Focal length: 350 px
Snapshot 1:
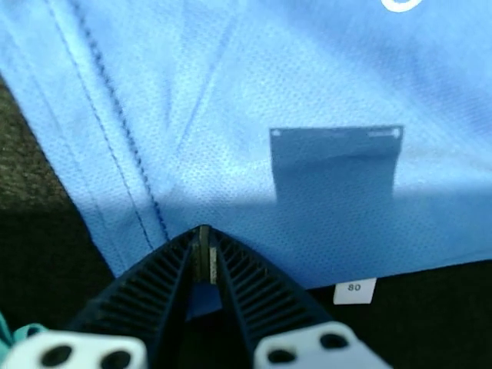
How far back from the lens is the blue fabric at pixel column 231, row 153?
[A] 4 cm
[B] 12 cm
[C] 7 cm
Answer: B
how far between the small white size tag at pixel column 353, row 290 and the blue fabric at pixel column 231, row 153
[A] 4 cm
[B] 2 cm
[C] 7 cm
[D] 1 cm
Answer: C
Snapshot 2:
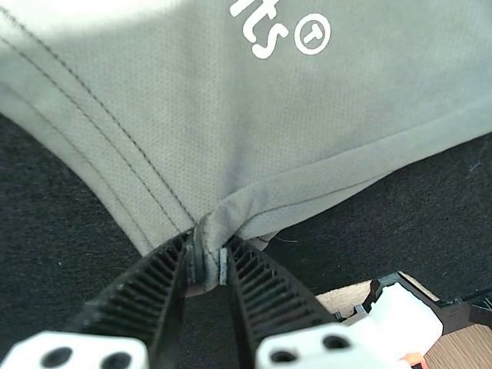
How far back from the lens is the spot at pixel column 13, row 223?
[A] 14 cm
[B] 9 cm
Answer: A
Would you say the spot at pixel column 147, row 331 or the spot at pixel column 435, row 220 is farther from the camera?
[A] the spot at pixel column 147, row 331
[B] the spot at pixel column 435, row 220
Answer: B
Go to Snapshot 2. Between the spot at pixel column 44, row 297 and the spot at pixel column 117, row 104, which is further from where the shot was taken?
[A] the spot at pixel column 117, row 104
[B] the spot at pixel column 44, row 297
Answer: B
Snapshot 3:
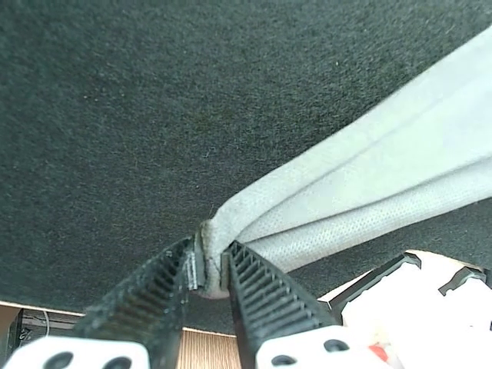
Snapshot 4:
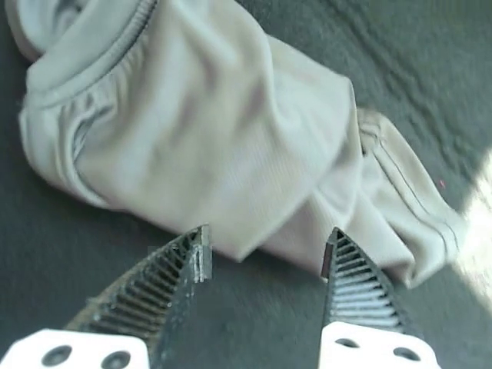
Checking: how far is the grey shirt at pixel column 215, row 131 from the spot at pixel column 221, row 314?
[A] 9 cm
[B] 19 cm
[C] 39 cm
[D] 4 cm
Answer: A
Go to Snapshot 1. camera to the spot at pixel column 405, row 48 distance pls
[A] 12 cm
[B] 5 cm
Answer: A
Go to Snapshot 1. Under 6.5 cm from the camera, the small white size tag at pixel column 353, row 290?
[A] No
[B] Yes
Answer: A
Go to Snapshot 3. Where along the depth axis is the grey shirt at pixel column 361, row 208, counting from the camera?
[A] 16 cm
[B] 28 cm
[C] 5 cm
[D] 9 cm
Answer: A
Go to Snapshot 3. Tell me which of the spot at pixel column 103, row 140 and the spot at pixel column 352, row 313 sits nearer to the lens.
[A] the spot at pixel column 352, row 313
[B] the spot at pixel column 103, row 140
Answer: B
